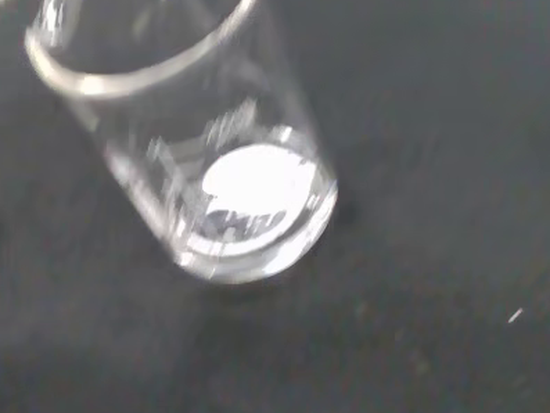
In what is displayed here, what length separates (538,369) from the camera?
0.237 metres

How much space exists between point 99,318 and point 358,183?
0.101m

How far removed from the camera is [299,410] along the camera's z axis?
0.247 m

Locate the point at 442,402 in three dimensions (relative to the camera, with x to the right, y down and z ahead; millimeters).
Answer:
(47, 55, 238)

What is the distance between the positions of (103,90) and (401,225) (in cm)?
11.3

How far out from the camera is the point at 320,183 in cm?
27.6

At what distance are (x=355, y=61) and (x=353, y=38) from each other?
14 mm

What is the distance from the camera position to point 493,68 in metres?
0.310

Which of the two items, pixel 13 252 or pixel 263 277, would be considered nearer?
pixel 263 277

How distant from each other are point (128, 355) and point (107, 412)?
20 millimetres

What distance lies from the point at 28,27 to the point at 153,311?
7.61 inches

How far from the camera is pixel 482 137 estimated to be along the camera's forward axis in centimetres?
29.2

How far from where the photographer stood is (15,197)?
340 millimetres

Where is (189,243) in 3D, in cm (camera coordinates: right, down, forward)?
(-2.7, 1.2, 26.7)

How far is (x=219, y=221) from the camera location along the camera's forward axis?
0.844 ft

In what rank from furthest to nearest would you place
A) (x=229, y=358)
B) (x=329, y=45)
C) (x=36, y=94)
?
(x=36, y=94) > (x=329, y=45) > (x=229, y=358)

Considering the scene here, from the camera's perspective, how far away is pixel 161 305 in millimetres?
285

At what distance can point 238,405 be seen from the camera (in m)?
0.254

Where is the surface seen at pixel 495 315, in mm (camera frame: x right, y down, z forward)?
(64, 32, 250)

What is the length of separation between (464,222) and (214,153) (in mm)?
88

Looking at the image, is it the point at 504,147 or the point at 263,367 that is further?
the point at 504,147

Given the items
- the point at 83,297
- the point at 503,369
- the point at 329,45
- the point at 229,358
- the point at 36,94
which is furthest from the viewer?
the point at 36,94

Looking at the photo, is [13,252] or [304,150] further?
[13,252]
